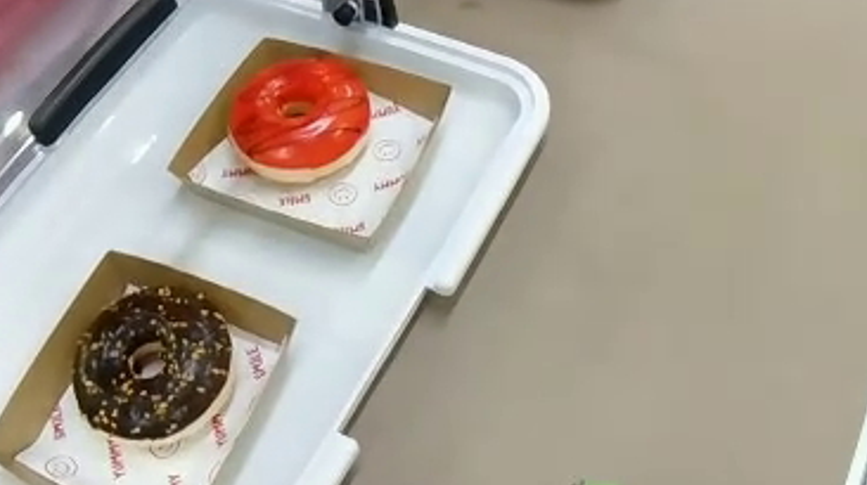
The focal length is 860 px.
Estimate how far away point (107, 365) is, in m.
0.460
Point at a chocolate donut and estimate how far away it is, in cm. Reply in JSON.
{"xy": [155, 353], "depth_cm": 46.7}
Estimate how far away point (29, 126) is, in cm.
34.3
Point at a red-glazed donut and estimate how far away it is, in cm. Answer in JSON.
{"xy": [302, 117], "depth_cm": 52.9}
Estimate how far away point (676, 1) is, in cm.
60.3
